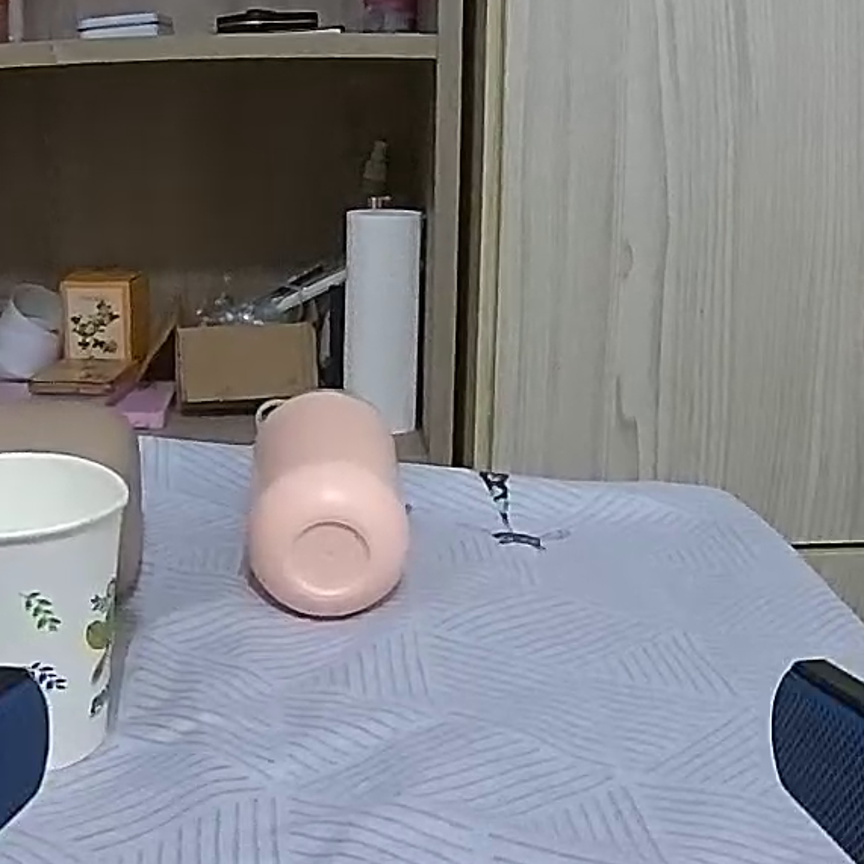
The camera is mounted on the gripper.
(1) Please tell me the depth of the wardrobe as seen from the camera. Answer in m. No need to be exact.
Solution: Around 0.73 metres.
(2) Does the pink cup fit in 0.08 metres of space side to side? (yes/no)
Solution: Yes.
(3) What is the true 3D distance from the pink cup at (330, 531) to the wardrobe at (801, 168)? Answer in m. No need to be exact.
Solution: Around 0.50 metres.
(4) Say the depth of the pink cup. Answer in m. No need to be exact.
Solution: Around 0.39 metres.
